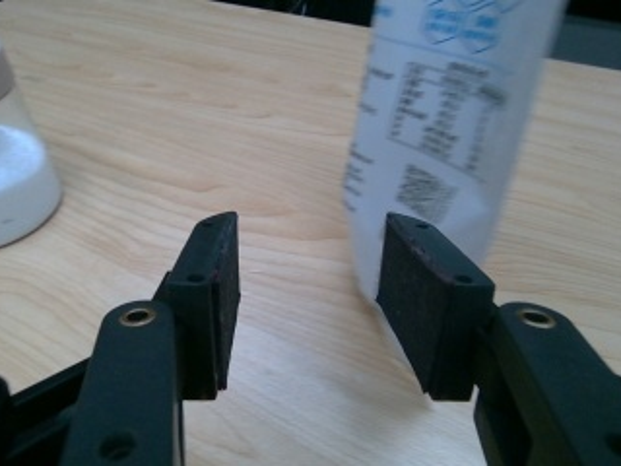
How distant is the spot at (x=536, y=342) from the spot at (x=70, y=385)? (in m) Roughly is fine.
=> Looks like 0.07 meters.
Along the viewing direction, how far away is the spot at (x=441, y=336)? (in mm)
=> Looks like 78 millimeters.
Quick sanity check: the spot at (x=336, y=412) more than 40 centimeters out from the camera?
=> No.
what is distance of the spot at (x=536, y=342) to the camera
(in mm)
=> The camera is 65 millimeters from the spot at (x=536, y=342).
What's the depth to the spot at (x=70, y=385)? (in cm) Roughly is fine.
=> Estimated at 7 centimeters.
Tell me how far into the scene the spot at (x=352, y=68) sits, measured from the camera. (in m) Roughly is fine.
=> Roughly 0.41 meters from the viewpoint.
